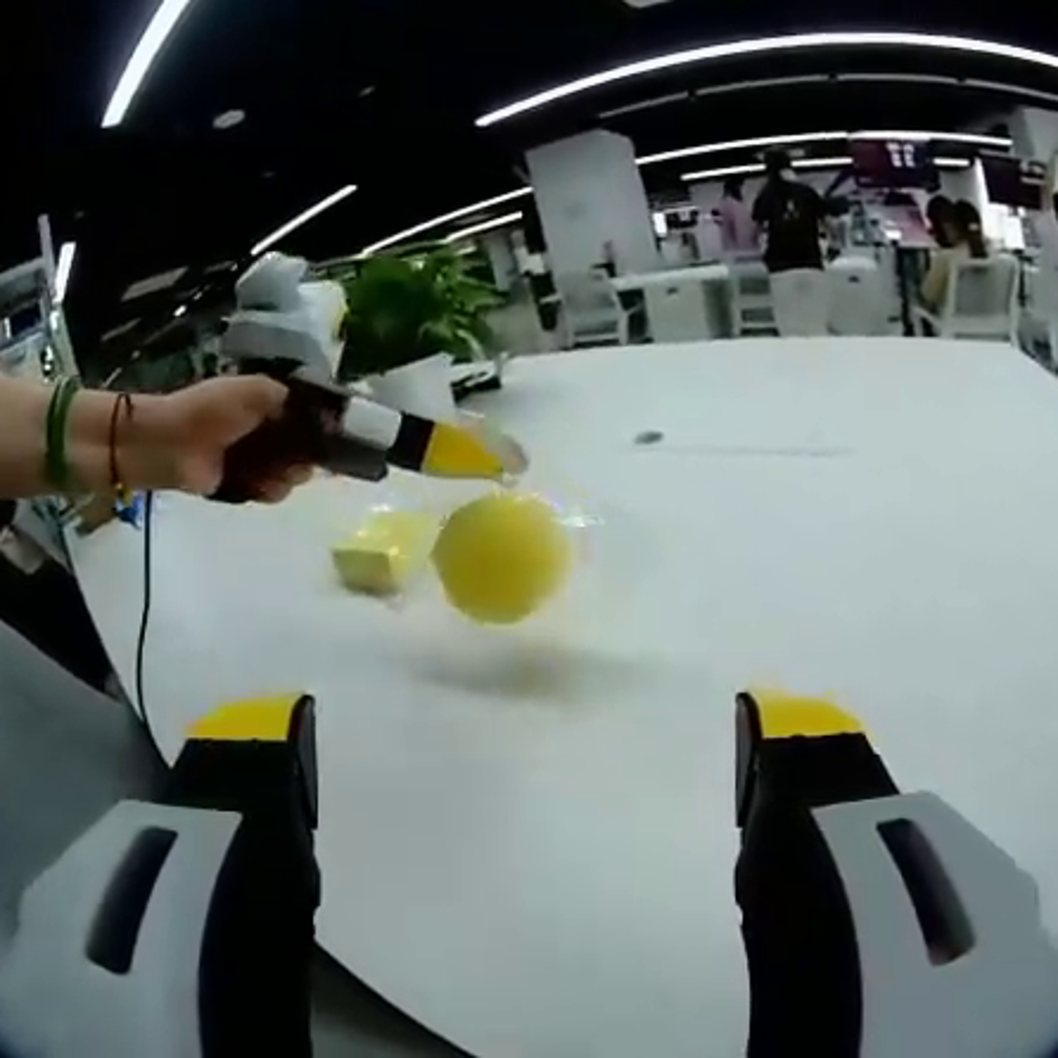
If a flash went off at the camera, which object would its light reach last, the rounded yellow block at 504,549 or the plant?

The plant.

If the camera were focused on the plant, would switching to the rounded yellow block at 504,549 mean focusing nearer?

Yes.

